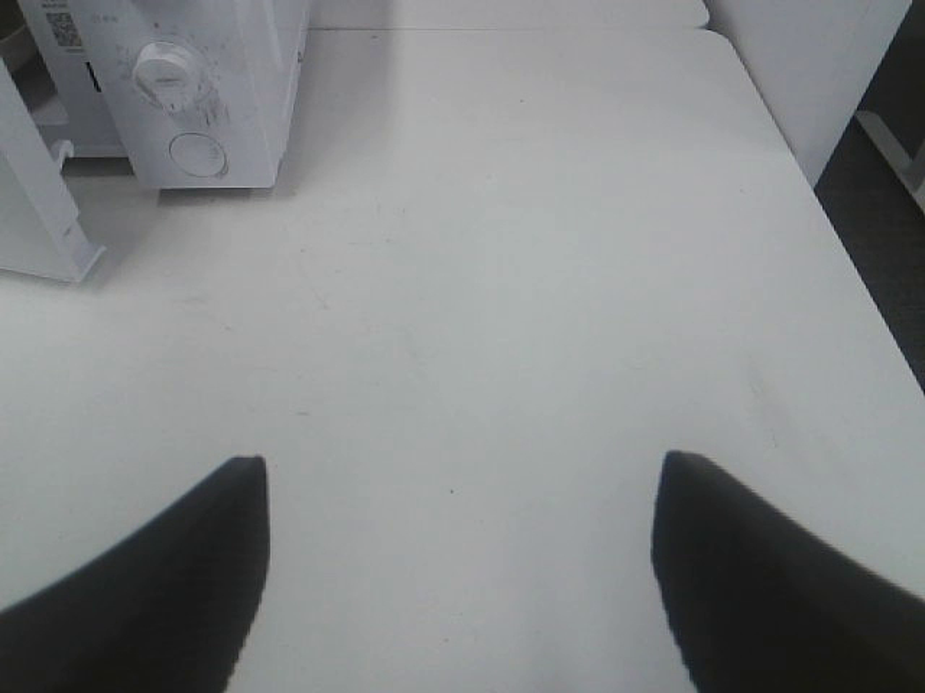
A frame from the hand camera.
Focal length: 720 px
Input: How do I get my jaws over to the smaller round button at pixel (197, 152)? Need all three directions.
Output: Go 17 cm to the left, 0 cm up and 39 cm forward.
